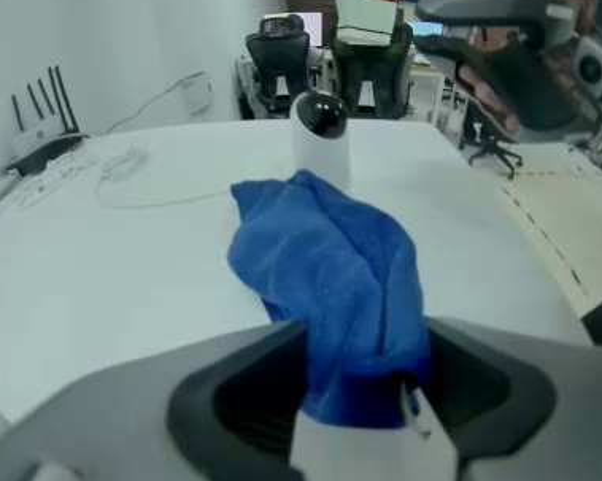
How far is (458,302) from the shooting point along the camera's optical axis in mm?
165

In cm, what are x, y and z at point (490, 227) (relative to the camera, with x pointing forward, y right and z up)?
(21.2, 20.5, 0.8)

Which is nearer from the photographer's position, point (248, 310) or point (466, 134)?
point (248, 310)

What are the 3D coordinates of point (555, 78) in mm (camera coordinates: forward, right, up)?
(77, 159, 101)

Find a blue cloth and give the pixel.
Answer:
(332, 262)

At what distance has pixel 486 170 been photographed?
1578 millimetres

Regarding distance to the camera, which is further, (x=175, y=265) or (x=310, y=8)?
(x=310, y=8)

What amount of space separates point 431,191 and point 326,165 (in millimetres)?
141

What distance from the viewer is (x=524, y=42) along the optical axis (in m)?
0.080

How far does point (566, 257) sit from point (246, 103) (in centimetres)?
300.9

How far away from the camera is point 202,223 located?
10.45 inches

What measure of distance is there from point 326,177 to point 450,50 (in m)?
0.178

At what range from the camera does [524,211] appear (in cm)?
119.3

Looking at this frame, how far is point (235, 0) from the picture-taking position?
1655 millimetres

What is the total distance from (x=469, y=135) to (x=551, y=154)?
4.158 ft

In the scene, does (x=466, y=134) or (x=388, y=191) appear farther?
(x=466, y=134)

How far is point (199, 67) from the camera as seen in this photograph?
1147 mm

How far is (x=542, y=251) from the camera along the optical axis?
96.2 centimetres
